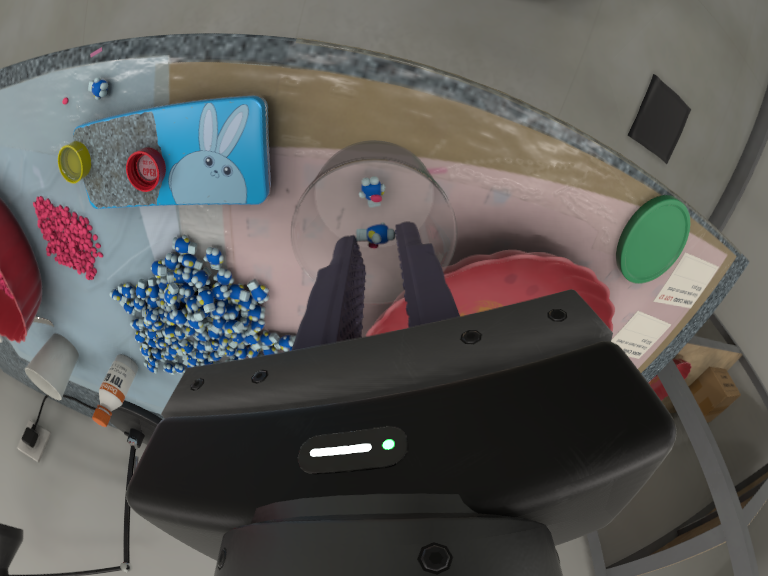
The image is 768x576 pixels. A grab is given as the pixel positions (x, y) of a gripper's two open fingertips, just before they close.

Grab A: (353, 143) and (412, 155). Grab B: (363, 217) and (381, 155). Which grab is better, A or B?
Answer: B

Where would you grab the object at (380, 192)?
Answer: [[344, 180], [399, 194]]

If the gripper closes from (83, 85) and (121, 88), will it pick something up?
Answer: Yes

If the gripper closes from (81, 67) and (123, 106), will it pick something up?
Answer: No

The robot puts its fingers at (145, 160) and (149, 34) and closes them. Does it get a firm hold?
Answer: No

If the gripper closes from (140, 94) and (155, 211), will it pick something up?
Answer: Yes

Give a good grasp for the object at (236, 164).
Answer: [[149, 91], [169, 210]]

